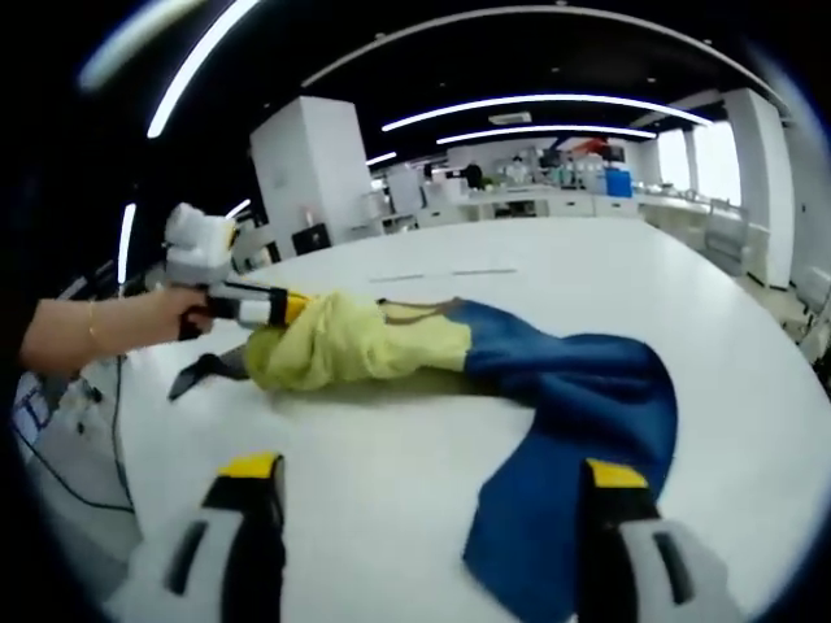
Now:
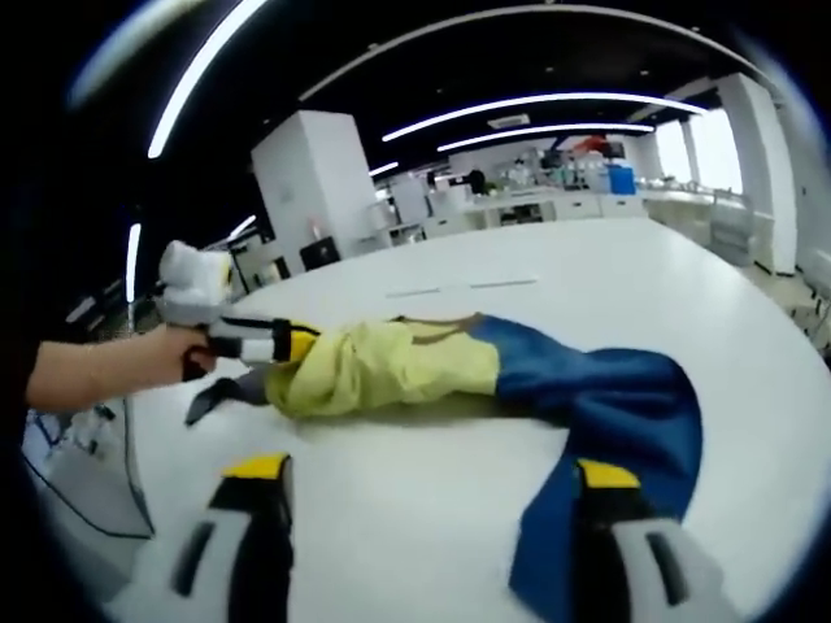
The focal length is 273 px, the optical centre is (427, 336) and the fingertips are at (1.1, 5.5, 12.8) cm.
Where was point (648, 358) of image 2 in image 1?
[623, 344]
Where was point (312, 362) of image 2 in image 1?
[289, 336]
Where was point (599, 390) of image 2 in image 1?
[569, 371]
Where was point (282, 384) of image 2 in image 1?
[262, 358]
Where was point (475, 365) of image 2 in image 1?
[447, 343]
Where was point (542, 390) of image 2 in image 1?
[510, 368]
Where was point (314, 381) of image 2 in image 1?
[292, 355]
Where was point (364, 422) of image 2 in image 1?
[337, 397]
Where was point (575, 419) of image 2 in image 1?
[543, 399]
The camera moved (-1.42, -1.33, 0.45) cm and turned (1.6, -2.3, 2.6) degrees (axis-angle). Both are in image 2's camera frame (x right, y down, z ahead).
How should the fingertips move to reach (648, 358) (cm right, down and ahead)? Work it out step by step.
Match in image 1: (623, 344)
Lens distortion: too large to triangulate
Estimated depth ≈ 16.2 cm
Right of the camera ≈ 17.3 cm
Down from the camera ≈ 1.7 cm
From the fingertips = (right, down, depth) − fingertips = (17.3, 1.7, 16.2) − (1.1, 5.5, 12.8) = (16.2, -3.8, 3.4) cm
Would closing now pinch that exact spot? no
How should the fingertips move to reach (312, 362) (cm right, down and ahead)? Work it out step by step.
Match in image 1: (289, 336)
Lens distortion: too large to triangulate
Estimated depth ≈ 23.9 cm
Right of the camera ≈ -10.8 cm
Down from the camera ≈ 2.5 cm
From the fingertips = (right, down, depth) − fingertips = (-10.8, 2.5, 23.9) − (1.1, 5.5, 12.8) = (-11.9, -3.0, 11.1) cm
Would closing now pinch that exact spot? no
